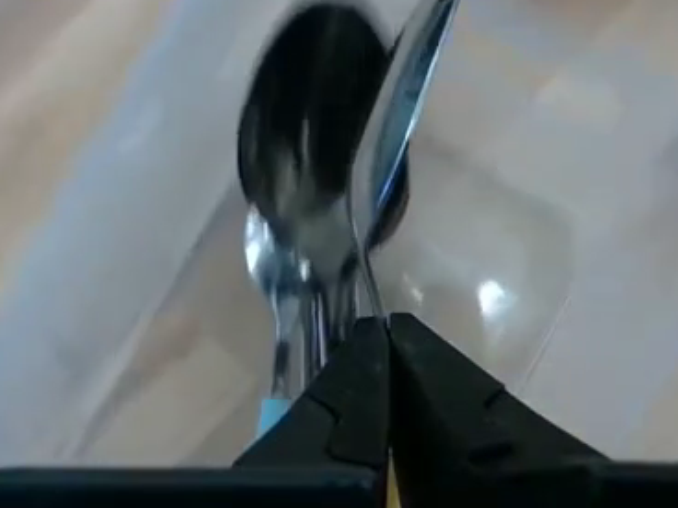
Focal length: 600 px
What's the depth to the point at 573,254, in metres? Estimated at 0.203 m.
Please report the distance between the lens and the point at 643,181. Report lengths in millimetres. The point at 643,181 sits about 204 mm away.
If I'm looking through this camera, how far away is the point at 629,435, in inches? Roughly 8.0 in from the viewpoint.
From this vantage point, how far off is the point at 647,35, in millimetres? I'd say 205 mm.
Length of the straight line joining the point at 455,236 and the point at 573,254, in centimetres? Estimated: 4.1 cm.
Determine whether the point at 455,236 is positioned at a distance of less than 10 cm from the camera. Nope.
